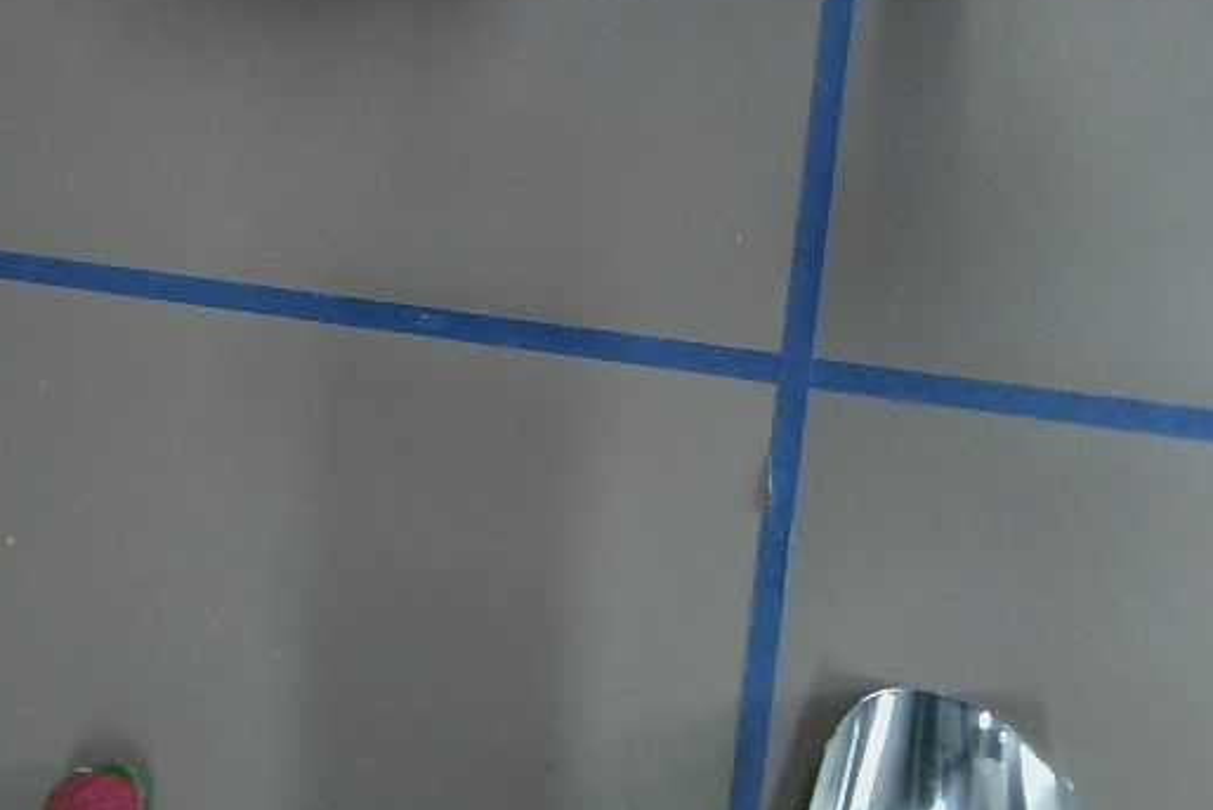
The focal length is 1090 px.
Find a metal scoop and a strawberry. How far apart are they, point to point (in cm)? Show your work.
Metal scoop: pixel (942, 778), depth: about 32.9 cm
Strawberry: pixel (93, 801), depth: about 35.2 cm
Offset across the image: about 26.5 cm
Depth offset = 35.2 - 32.9 = 2.3 cm
Distance = sqrt(offset across the image^2 + depth offset^2) = sqrt(26.5^2 + 2.3^2) = 26.6 cm
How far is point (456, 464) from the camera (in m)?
0.368
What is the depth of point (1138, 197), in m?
0.348
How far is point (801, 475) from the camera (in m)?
0.353
